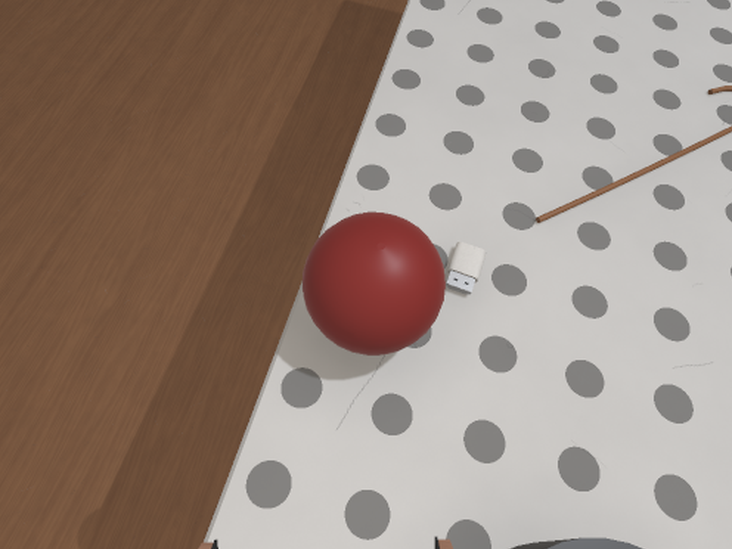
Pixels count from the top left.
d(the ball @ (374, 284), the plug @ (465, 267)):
0.089 m
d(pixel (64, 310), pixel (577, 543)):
1.222 m
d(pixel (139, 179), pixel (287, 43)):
0.647 m
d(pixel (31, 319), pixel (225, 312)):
0.411 m
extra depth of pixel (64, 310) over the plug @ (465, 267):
0.873 m
